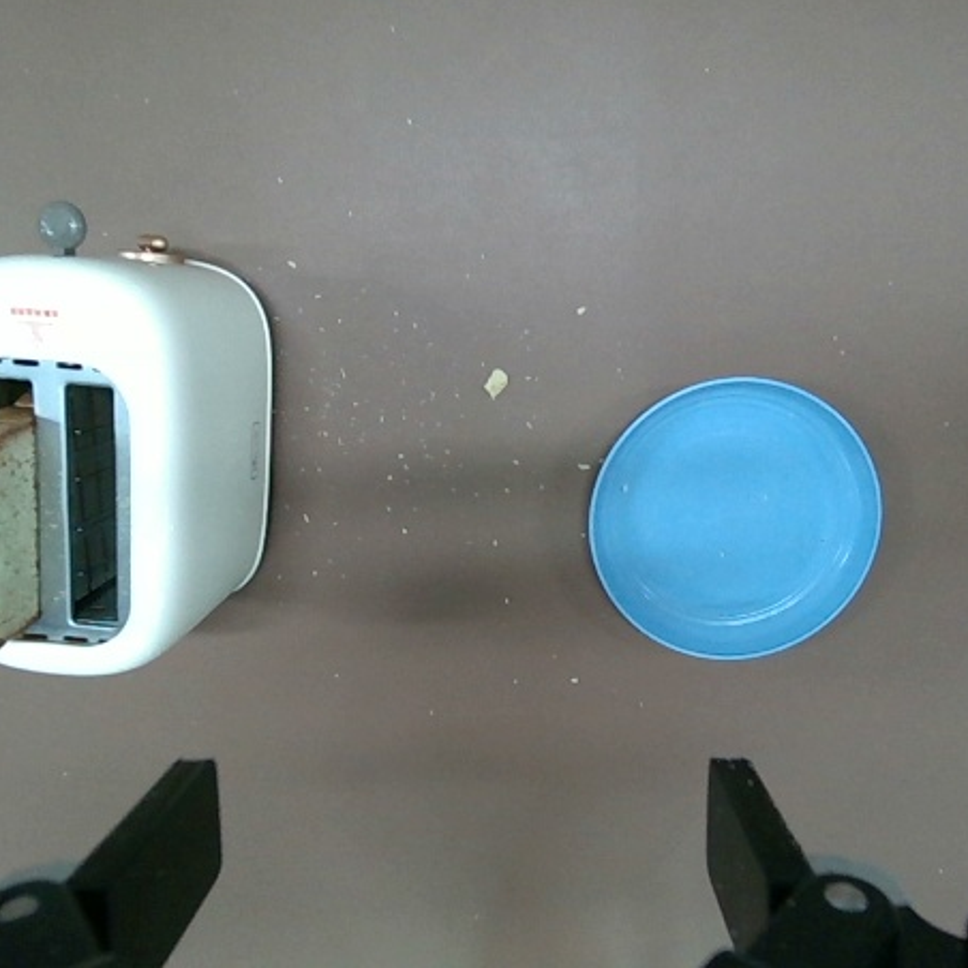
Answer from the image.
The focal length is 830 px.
Query: How much does the wrist need to advance for the fingertips to be even with the empty blue plate @ [737, 515]? Reply in plain English.
Result: The empty blue plate @ [737, 515] lies ahead of the gripper tips, along the gripper axis, by 416 millimetres.
Query: Which way and how far, horizontally and vertically, to line the fingers up with the white toaster @ [193, 433]? Reply in plain English.
Result: The horizontal and vertical correction to target the white toaster @ [193, 433] is 163 millimetres left and 54 millimetres up.
Query: Please say whether the empty blue plate @ [737, 515] lies to the right of the robot's hand.
Result: Yes.
Query: fingertips to the white toaster @ [193, 433], forward component along the gripper's axis only? Reply in plain English.
Result: Along where the gripper points, the separation between its tips and the white toaster @ [193, 433] is 279 millimetres.
